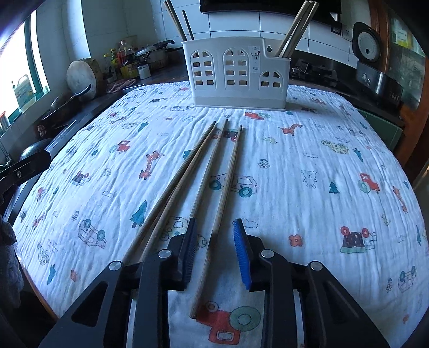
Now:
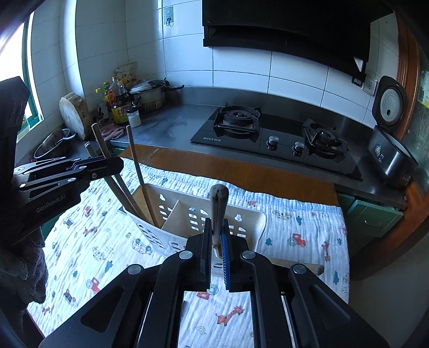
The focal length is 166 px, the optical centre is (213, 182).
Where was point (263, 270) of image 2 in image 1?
on the gripper
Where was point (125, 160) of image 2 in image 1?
[145, 86]
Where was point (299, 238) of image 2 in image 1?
[318, 101]
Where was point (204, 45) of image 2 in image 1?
[201, 11]
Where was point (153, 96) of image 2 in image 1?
[158, 56]
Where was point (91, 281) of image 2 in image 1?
[117, 145]
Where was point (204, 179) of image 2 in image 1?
hidden
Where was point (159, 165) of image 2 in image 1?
[181, 80]
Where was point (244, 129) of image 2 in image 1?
hidden
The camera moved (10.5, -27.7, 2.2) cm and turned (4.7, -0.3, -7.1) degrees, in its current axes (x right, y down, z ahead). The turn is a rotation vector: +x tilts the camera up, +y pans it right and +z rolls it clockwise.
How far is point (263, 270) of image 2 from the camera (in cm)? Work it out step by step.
In image 1: it moves with the camera, so can't triangulate
Depth by eye ≈ 6.7 cm
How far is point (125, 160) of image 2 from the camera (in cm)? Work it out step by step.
In image 1: (145, 86)
Lens distortion: too large to triangulate
Depth by eye ≈ 53.1 cm
